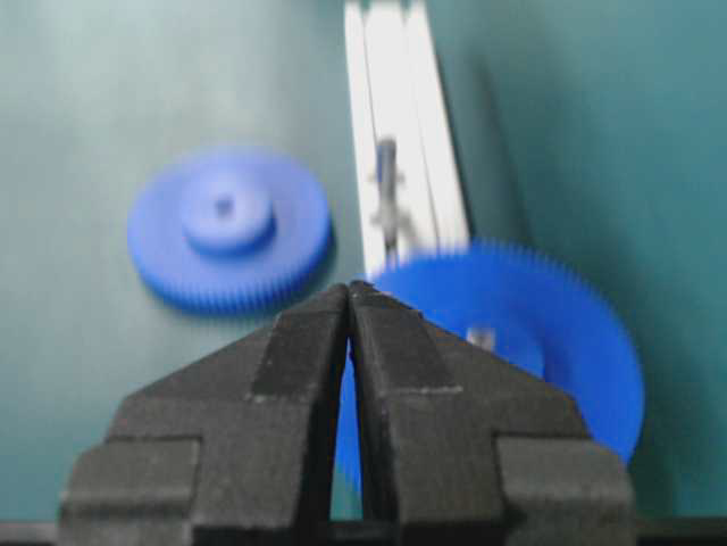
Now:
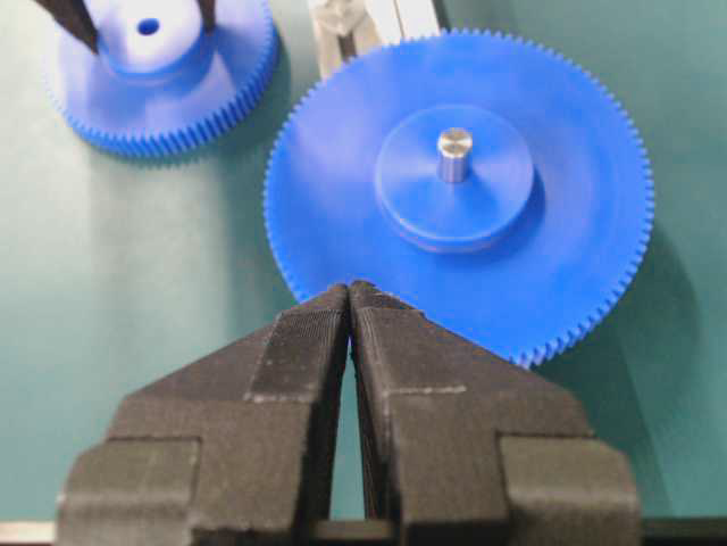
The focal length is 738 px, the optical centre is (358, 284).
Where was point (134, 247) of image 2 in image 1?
hidden
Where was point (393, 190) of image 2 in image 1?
hidden
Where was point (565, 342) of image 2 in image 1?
hidden
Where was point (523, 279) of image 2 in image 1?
hidden
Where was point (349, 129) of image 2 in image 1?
hidden
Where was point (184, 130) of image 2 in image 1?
[242, 292]
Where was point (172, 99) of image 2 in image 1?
[234, 265]
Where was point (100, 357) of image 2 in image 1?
hidden
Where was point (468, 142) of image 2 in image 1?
[492, 342]
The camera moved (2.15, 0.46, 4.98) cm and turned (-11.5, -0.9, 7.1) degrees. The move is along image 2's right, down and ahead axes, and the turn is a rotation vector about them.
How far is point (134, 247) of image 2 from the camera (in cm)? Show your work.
Same point in image 1: hidden, so can't triangulate
Estimated depth ≈ 35.2 cm
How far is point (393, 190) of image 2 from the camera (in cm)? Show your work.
Same point in image 1: hidden, so can't triangulate
Estimated depth ≈ 27.9 cm
